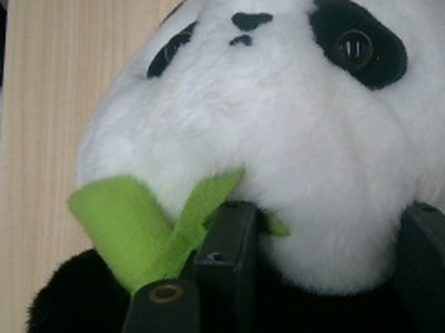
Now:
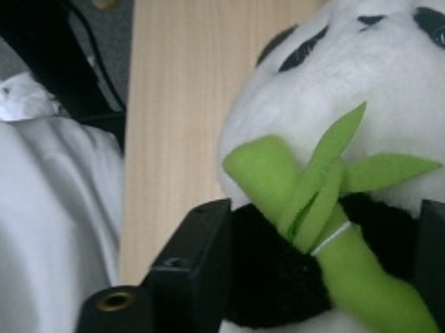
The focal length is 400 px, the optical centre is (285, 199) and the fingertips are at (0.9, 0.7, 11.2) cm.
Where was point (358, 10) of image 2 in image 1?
[232, 5]
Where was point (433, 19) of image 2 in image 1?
[339, 17]
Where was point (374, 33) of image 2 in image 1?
[244, 55]
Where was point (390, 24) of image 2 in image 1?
[268, 38]
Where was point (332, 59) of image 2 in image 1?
[187, 96]
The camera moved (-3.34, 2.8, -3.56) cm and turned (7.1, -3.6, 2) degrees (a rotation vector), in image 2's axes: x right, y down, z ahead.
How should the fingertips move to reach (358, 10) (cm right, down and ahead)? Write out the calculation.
Same point in image 1: (232, 5)
Lens distortion: small
With the camera's turn undone = (232, 5) rotated by (-7.1, 3.6, -2) degrees = (254, 65)
Disparity in x = 254 - 358 = -104 px
Pixels from centre = 254 - 285 = -31 px
Depth = (focal length · move right - pixels from centre · move ahead) / disparity = (400 · (-3.34) - (-31) · (-3.56)) / (-104) = (-1336 - 110.36) / (-104) = -1446.36 / (-104) = 13.9 cm
Right of the camera = (x - centre x) · depth / focal length = (358 - 285) · 13.9 / 400 = 2.5 cm
Down from the camera = (y - centre y) · depth / focal length = (10 - 199) · 13.9 / 400 = -6.6 cm
Offset = (right, down, depth) - fingertips = (2.5, -6.6, 13.9) - (0.9, 0.7, 11.2) = (1.6, -7.3, 2.7) cm
Between the fingers? no
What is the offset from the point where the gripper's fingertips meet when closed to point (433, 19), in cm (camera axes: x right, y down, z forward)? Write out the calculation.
Same point in image 1: (339, 17)
Lens distortion: small
With the camera's turn undone = (339, 17) rotated by (-7.1, 3.6, -2) degrees = (356, 70)
Disparity in x = 356 - 433 = -77 px
Pixels from centre = 356 - 285 = 71 px
Depth = (focal length · move right - pixels from centre · move ahead) / disparity = (400 · (-3.34) - 71 · (-3.56)) / (-77) = (-1336 - (-252.76)) / (-77) = -1083.24 / (-77) = 14.1 cm
Right of the camera = (x - centre x) · depth / focal length = (433 - 285) · 14.1 / 400 = 5.2 cm
Down from the camera = (y - centre y) · depth / focal length = (19 - 199) · 14.1 / 400 = -6.3 cm
Offset = (right, down, depth) - fingertips = (5.2, -6.3, 14.1) - (0.9, 0.7, 11.2) = (4.3, -7.0, 2.9) cm
Between the fingers? no
